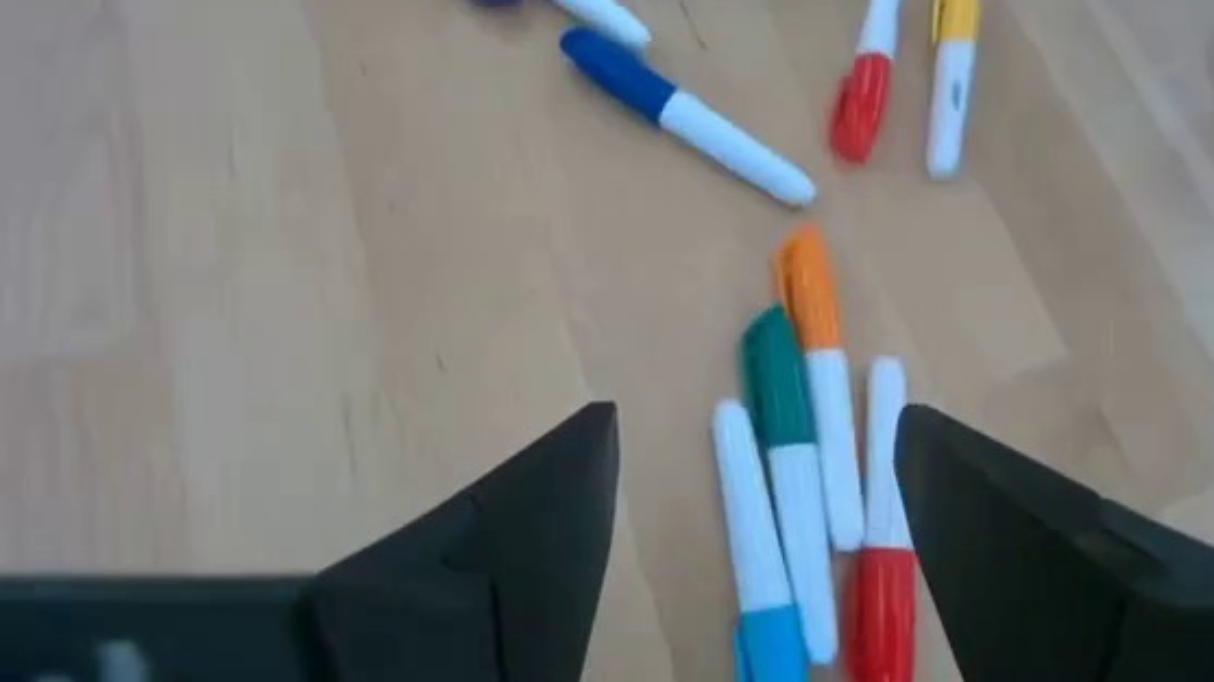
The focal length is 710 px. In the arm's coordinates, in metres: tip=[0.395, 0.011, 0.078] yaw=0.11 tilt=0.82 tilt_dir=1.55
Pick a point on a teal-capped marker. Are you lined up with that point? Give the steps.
Teal-capped marker: at (777, 460)
Spot straight below the gripper: (692, 529)
Offset right in the image: about 0.020 m
Offset up in the image: about 0.016 m
Image right, in the arm's axes = (cos(yaw), sin(yaw)) = (cos(0.11), sin(0.11)) = (0.994, 0.110)
Image up, in the arm's axes = (-sin(yaw), cos(yaw)) = (-0.110, 0.994)
Move = offset right * image right + offset up * image up = 0.020 * (0.994, 0.110) + 0.016 * (-0.110, 0.994) = (0.018, 0.018) m
Target = tip + move = (0.395, 0.011) + (0.018, 0.018) = (0.413, 0.029) m
Distance to move = sqrt(0.018^2 + 0.018^2) = 0.025 m
Lined up (within 0.02 m)? 0.025 >= 0.02, so no
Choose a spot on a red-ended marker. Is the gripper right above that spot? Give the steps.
Red-ended marker: at (879, 558)
Spot straight below the gripper: (692, 529)
Offset right in the image: about 0.045 m
Offset up in the image: about -0.007 m
Image right, in the arm's axes = (cos(yaw), sin(yaw)) = (cos(0.11), sin(0.11)) = (0.994, 0.110)
Image up, in the arm's axes = (-sin(yaw), cos(yaw)) = (-0.110, 0.994)
Move = offset right * image right + offset up * image up = 0.045 * (0.994, 0.110) + (-0.007) * (-0.110, 0.994) = (0.045, -0.002) m
Target = tip + move = (0.395, 0.011) + (0.045, -0.002) = (0.440, 0.009) m
Distance to move = sqrt(0.045^2 + (-0.002)^2) = 0.045 m
Lined up (within 0.02 m)? 0.045 >= 0.02, so no
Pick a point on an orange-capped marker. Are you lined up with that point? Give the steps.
Orange-capped marker: at (816, 373)
Spot straight below the gripper: (692, 529)
Offset right in the image: about 0.030 m
Offset up in the image: about 0.039 m
Image right, in the arm's axes = (cos(yaw), sin(yaw)) = (cos(0.11), sin(0.11)) = (0.994, 0.110)
Image up, in the arm's axes = (-sin(yaw), cos(yaw)) = (-0.110, 0.994)
Move = offset right * image right + offset up * image up = 0.030 * (0.994, 0.110) + 0.039 * (-0.110, 0.994) = (0.026, 0.042) m
Target = tip + move = (0.395, 0.011) + (0.026, 0.042) = (0.421, 0.053) m
Distance to move = sqrt(0.026^2 + 0.042^2) = 0.049 m
Lined up (within 0.02 m)? 0.049 >= 0.02, so no
